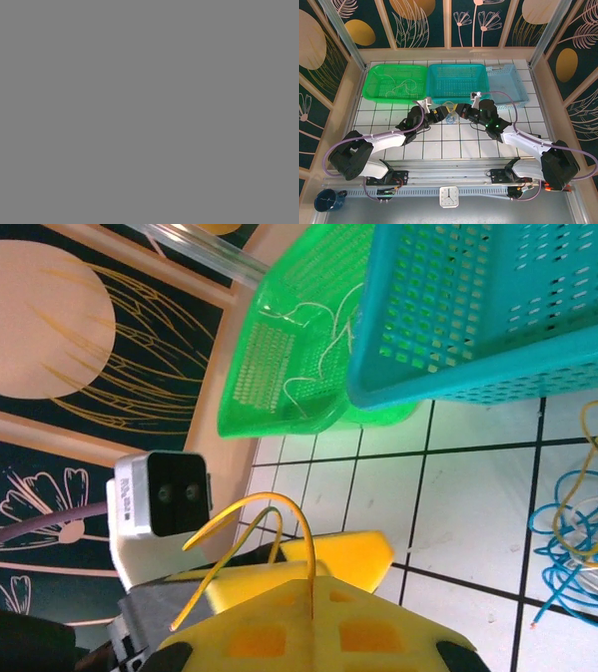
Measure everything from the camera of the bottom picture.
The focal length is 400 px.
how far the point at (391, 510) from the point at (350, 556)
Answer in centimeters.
Somewhere around 18.3 centimeters.
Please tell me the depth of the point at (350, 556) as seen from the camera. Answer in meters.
Maybe 0.189 meters.
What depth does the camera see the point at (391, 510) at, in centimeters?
I'd say 36.2 centimeters.
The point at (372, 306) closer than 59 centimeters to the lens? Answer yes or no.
yes
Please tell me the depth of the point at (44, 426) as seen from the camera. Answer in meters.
It's roughly 0.623 meters from the lens.
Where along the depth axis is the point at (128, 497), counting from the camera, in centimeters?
It's roughly 18.7 centimeters from the lens.
